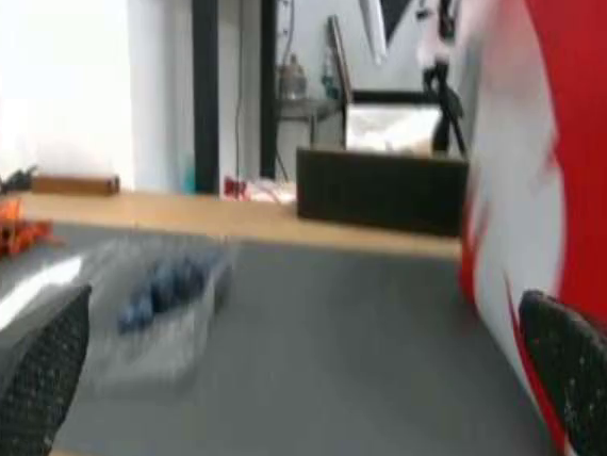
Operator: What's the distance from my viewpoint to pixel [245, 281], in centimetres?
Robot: Approx. 50.5 centimetres.
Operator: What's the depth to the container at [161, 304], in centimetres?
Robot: Approx. 41.9 centimetres.
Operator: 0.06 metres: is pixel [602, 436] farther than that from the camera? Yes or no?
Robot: Yes.
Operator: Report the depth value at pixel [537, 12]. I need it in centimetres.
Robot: Approx. 29.5 centimetres.
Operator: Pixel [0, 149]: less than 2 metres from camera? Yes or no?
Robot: Yes.
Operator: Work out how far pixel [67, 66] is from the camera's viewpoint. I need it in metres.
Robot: Approx. 0.876 metres.
